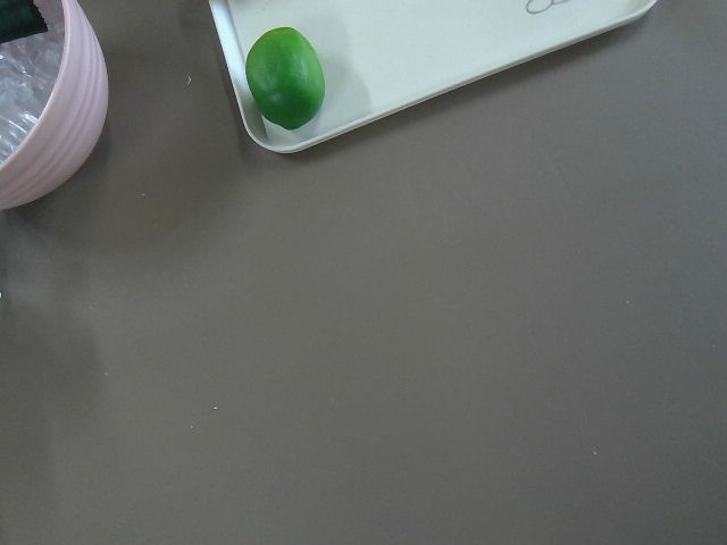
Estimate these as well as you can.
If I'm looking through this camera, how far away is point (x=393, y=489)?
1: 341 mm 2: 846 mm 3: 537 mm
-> 1
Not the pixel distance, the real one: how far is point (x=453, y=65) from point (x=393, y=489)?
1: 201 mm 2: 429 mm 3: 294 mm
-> 3
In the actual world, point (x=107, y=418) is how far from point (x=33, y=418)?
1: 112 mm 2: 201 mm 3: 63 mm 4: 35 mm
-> 3
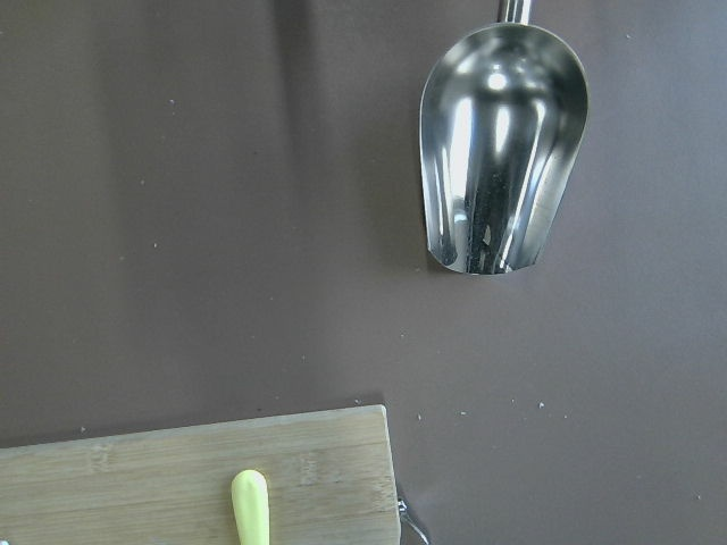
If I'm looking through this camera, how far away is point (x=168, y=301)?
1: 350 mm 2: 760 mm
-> 1
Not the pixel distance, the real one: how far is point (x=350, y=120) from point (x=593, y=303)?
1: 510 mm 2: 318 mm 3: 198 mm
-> 3
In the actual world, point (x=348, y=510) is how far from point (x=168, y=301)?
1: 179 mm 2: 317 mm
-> 1
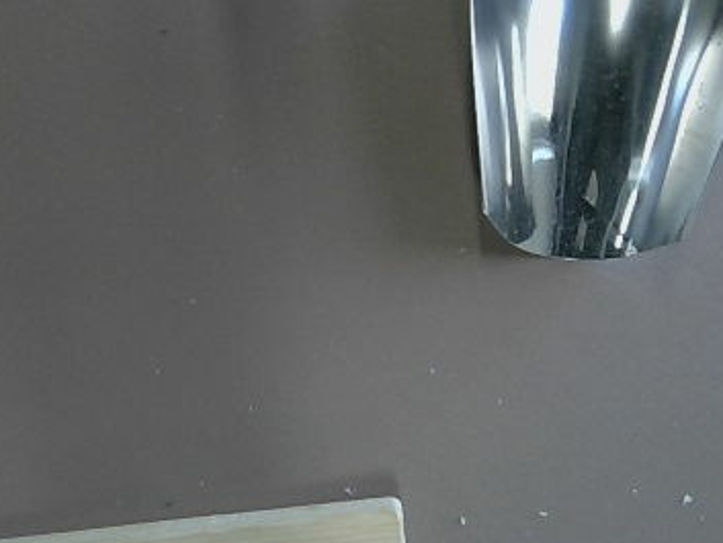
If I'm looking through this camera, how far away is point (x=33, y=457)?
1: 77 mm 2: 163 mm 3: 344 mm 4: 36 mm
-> 3
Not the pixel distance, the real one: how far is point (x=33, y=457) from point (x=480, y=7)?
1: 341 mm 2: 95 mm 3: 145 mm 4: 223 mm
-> 4
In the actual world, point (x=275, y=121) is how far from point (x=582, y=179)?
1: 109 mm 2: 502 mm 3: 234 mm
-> 1
